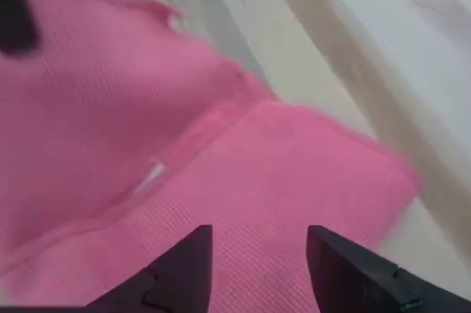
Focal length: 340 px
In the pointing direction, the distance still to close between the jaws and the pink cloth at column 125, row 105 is 47 millimetres.
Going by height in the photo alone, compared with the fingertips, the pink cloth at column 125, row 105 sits higher.
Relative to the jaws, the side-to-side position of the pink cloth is 53 millimetres to the left.
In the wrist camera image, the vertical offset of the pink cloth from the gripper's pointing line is 35 millimetres up.
